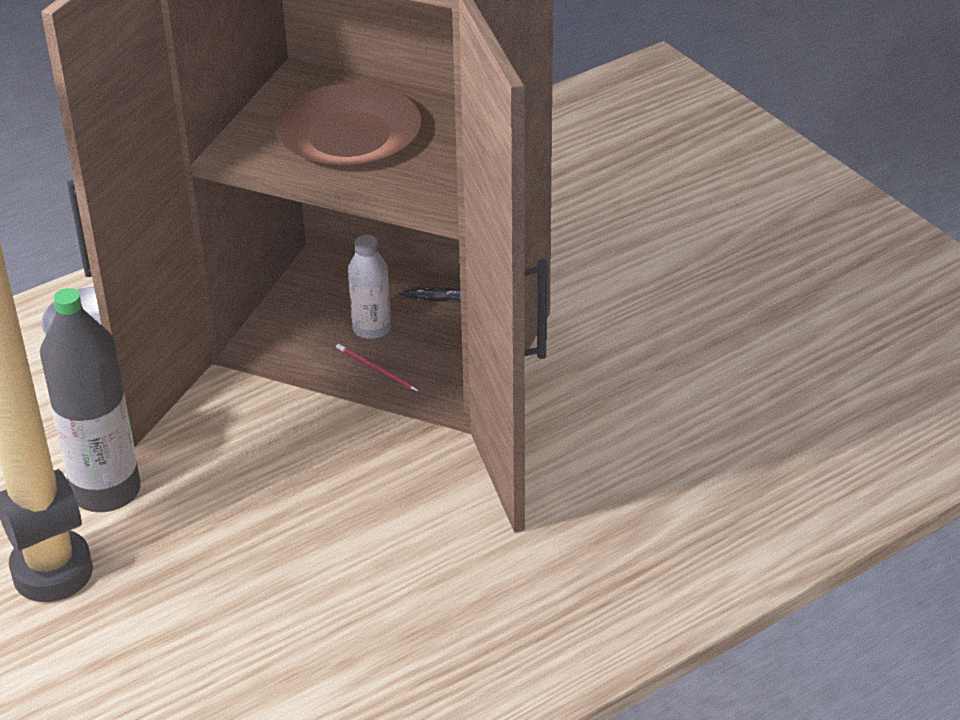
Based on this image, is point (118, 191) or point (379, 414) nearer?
point (118, 191)

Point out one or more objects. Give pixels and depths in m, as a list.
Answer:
- marker [434,294]: 2.626 m
- pen [376,367]: 2.524 m

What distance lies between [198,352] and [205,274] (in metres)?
0.118

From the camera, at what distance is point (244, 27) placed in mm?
2397

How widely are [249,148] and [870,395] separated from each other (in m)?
0.872

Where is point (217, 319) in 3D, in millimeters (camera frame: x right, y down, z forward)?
(-350, -54, 2527)

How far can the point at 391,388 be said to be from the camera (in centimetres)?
250.1

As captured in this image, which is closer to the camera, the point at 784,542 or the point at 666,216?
the point at 784,542

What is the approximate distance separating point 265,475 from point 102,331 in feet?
0.998

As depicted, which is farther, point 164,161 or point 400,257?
point 400,257

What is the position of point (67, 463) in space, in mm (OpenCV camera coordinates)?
(-506, 127, 2322)

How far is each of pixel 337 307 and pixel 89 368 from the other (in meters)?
0.500

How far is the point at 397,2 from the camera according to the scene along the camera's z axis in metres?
2.408

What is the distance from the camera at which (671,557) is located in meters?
2.285

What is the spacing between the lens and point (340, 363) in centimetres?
254.1

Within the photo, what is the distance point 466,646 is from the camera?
2.184 meters

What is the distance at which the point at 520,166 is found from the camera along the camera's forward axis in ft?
6.445

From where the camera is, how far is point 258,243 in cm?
259.0
